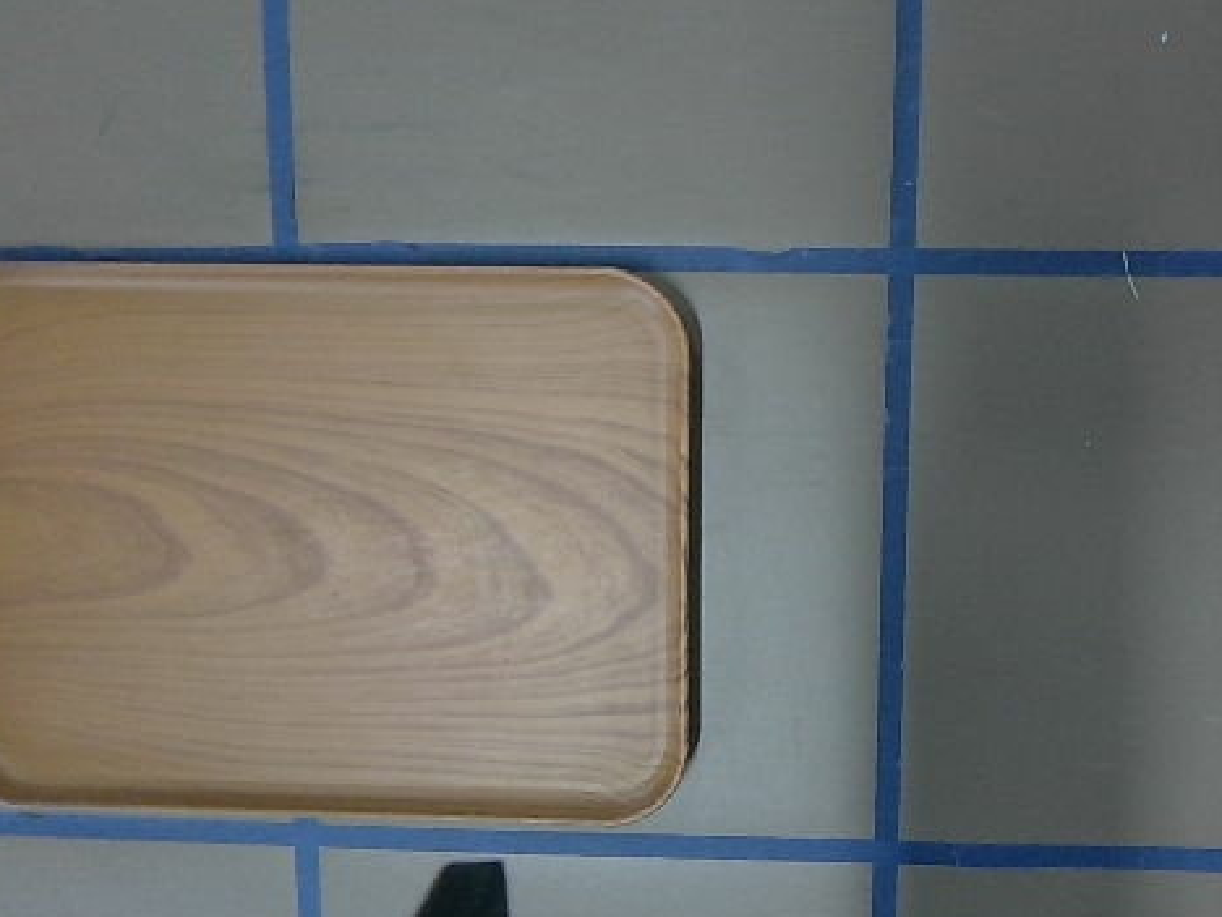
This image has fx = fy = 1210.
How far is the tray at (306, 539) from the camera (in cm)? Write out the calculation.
Actual size ≈ 22.5 cm
Opposite edges: (309, 810), (316, 266)
Size in the image = √((316 - 309)² + (810 - 266)²) = 544 px
Depth = focal length · actual size / size in the image = 1210 · 22.5 / 544 = 50.0 cm
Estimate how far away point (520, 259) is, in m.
0.47
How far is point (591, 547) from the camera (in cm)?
48.6
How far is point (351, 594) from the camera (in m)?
0.49
